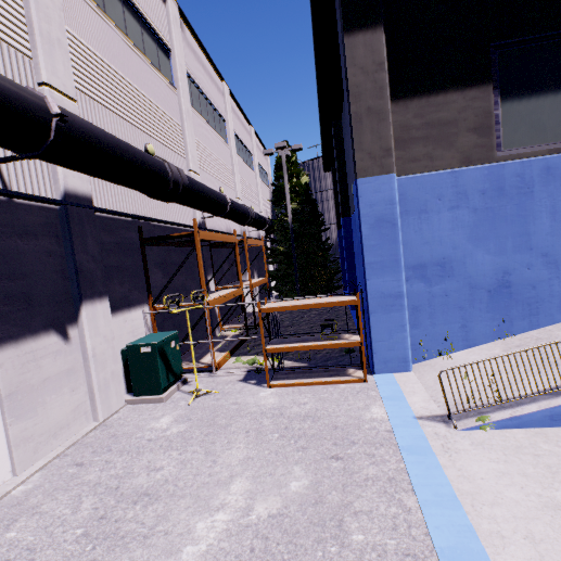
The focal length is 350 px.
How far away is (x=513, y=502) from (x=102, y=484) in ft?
19.6

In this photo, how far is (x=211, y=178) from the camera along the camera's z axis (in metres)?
18.6

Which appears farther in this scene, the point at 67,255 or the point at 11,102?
the point at 67,255

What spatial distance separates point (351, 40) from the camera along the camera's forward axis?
8.49m

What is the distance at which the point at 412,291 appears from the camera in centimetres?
923

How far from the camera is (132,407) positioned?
8.76m

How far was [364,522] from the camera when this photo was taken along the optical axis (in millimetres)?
4210

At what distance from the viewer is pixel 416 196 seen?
29.6 ft

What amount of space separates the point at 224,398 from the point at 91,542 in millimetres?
4403

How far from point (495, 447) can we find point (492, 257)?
17.0 feet

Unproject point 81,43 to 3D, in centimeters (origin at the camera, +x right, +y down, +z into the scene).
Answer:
(-517, -615, 919)

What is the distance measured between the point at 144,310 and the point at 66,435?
13.8ft

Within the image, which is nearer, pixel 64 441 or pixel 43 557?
pixel 43 557

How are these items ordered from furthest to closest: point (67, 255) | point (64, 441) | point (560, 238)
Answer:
point (560, 238)
point (67, 255)
point (64, 441)

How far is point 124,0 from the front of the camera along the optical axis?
11.9m

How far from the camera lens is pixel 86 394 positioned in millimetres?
7882

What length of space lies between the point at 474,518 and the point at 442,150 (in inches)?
314

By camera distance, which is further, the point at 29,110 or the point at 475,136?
the point at 475,136

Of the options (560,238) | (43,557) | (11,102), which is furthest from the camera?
(560,238)

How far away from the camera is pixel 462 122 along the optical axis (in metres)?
8.75

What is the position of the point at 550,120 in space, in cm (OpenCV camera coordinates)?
(661, -389, 859)

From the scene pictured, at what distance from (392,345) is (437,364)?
1.24 metres

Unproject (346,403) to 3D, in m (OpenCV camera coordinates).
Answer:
(1.47, 2.72, 7.62)
